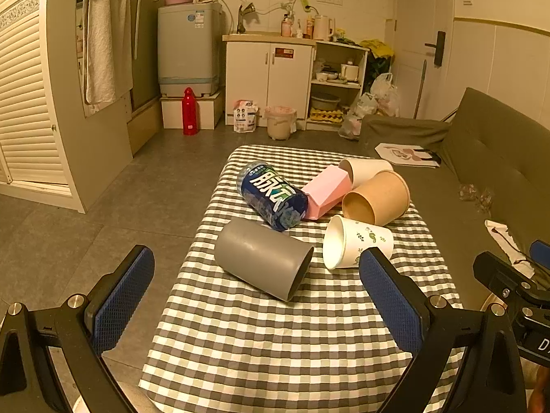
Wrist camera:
Q: Toward the plain white cup near column 367, row 169 in the image: is the grey cup near column 261, row 259 moved up or down?
A: Up
Q: Image-space vertical direction needed to move the grey cup near column 261, row 259 onto the pink cup near column 326, row 192: up or down?
A: Up
Q: Left or right: which way does the washing machine near column 188, row 47 travel to reach the plain white cup near column 367, row 169 in this shot?
A: Right
Q: State whether the red bottle lies to the right or left of the brown paper cup near column 377, row 198 as seen in the image.
A: Left
Q: In the photo, is the plain white cup near column 367, row 169 right or left of the grey cup near column 261, row 259?
A: Right
Q: How must the grey cup near column 261, row 259 translate in the camera frame (left/right, up/down, forward/back) to arrive where the dark blue printed cup near column 273, row 196 is? No need to be exact.
A: 2 cm to the right, 6 cm up, 10 cm forward
